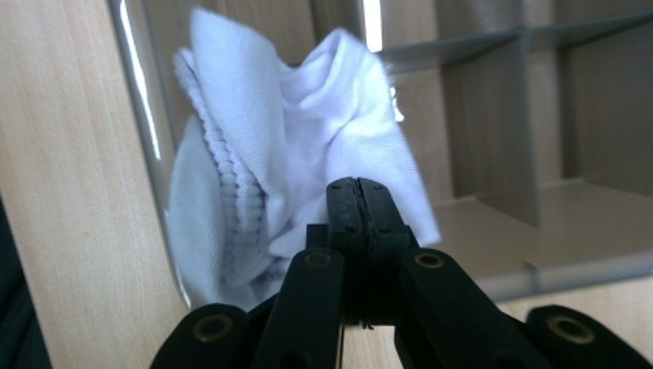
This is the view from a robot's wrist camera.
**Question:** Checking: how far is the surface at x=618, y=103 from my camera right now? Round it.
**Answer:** About 15 cm.

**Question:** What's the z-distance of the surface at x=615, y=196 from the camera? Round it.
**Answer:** About 15 cm.

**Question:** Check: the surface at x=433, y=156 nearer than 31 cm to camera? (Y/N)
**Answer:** Y.

